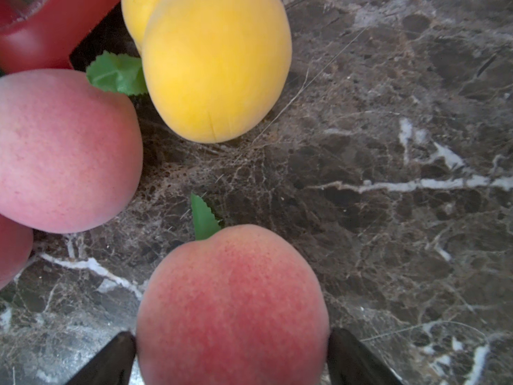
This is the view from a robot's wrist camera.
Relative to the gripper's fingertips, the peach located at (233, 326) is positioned 0.0 in to the left, 0.8 in up and 0.4 in back.
